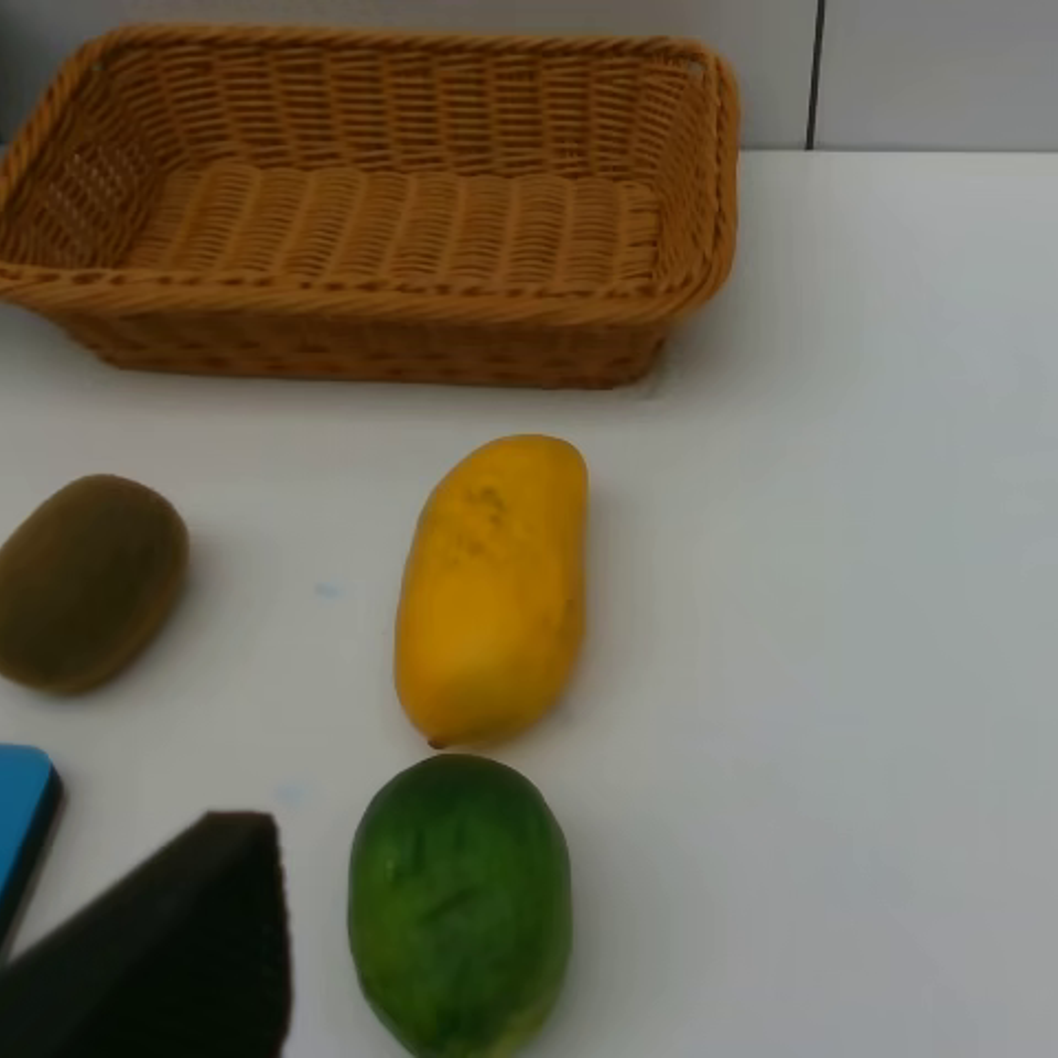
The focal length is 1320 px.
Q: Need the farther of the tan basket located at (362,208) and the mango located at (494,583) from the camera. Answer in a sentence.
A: For the tan basket located at (362,208) versus the mango located at (494,583), the deeper object is the tan basket.
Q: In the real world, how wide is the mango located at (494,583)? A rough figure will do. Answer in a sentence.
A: Side to side, the width of the mango located at (494,583) is about 6 cm.
